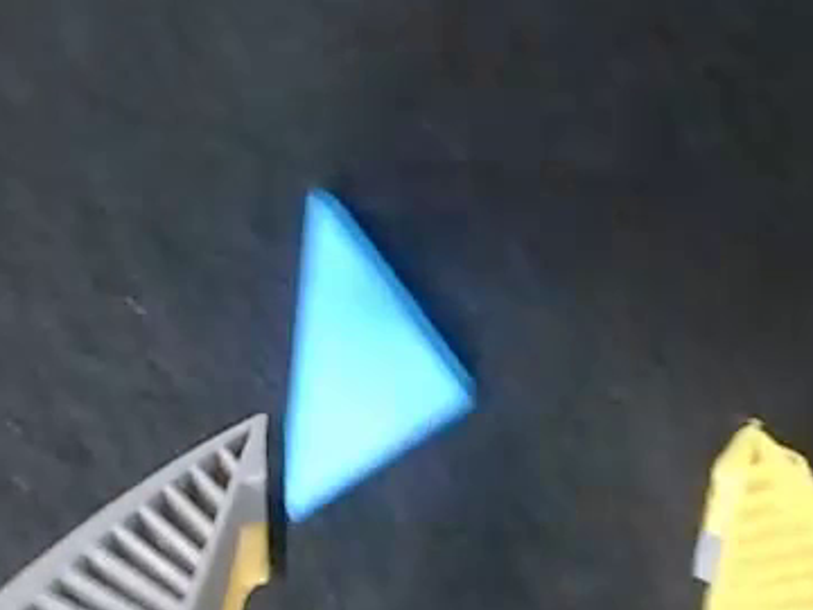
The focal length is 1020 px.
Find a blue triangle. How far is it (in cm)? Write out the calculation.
Position in the image: (376, 382)
Opposite edges: (291, 354), (465, 370)
Apparent size = sqrt((465 - 291)^2 + (370 - 354)^2) = 175 px
True size: about 2.5 cm
Distance = focal length * true size / apparent size = 1020 * 2.5 / 175 = 14.6 cm
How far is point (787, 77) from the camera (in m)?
0.139
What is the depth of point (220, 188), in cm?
15.0
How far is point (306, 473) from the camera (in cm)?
15.1
